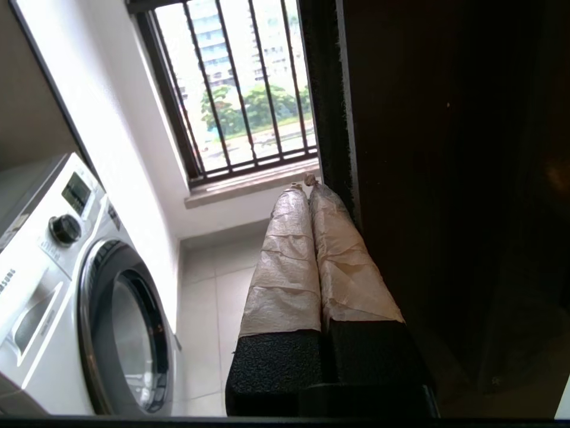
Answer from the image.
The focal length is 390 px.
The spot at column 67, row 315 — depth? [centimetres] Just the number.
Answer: 69.3
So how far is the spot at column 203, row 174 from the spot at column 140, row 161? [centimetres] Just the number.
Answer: 44.9
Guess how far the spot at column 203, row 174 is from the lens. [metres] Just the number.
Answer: 2.120
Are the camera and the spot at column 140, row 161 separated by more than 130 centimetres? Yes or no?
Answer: yes
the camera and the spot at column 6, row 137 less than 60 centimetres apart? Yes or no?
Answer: no
